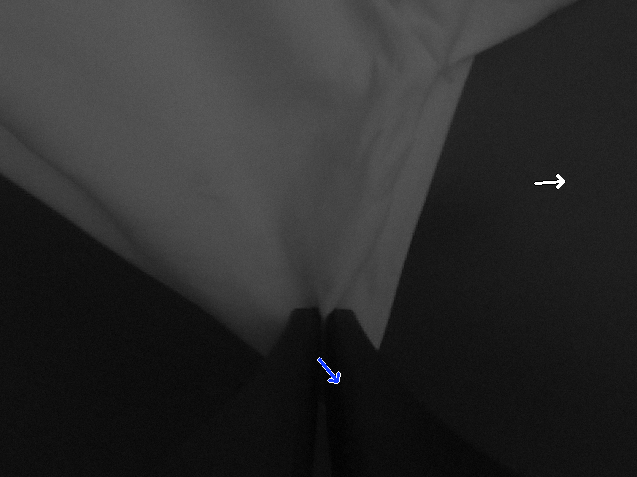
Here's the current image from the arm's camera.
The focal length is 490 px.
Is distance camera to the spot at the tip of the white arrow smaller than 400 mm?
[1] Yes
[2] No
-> 1
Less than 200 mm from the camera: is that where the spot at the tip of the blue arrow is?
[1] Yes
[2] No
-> 1
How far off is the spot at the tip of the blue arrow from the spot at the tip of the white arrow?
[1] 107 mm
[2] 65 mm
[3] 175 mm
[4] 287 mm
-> 1
